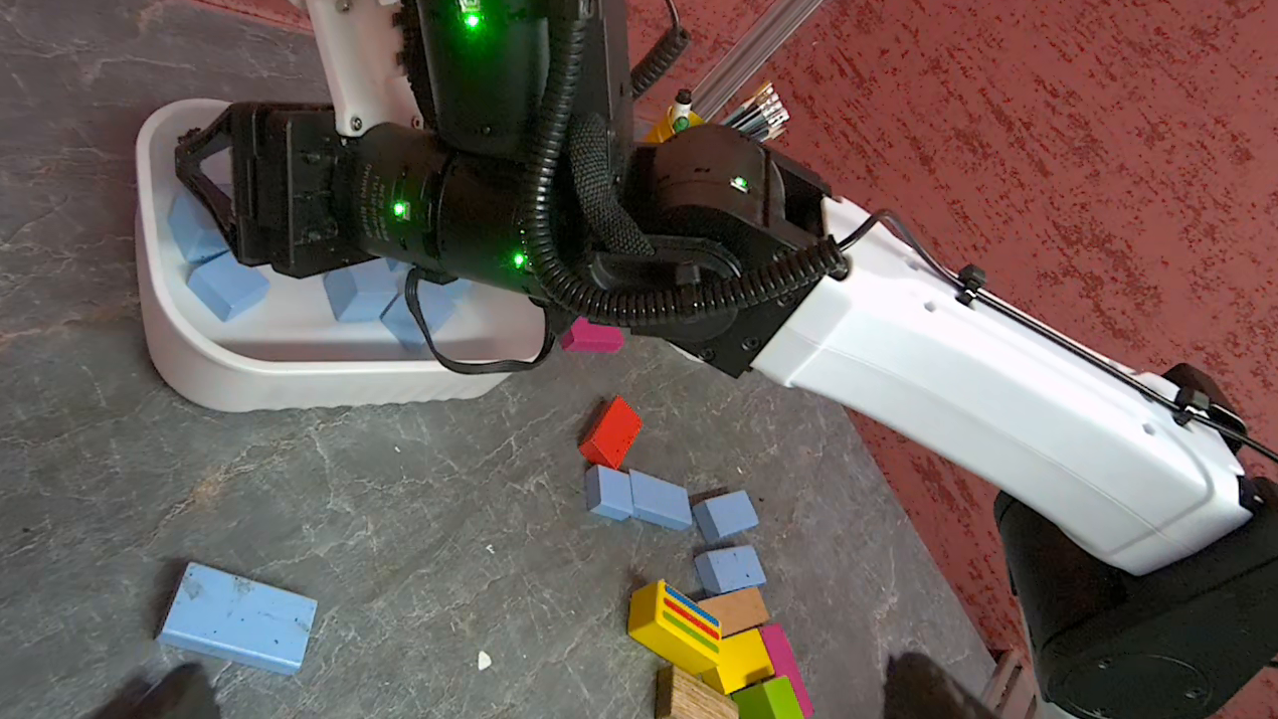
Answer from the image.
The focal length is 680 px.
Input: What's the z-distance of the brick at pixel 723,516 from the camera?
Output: 54.7 cm
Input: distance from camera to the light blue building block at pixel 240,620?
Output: 29.8 cm
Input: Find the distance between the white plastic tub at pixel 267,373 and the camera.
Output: 31.2 cm
